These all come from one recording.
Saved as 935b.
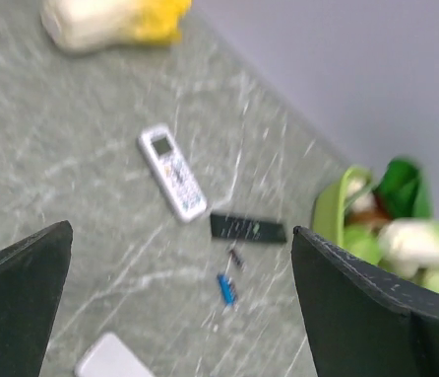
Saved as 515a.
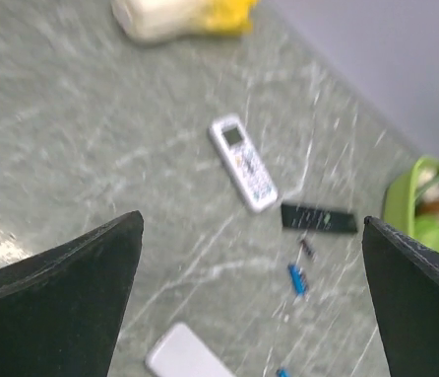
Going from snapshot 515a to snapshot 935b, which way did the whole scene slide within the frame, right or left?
Left.
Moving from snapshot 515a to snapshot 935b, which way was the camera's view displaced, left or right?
Right.
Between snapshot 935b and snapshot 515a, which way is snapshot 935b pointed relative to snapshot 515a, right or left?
Right.
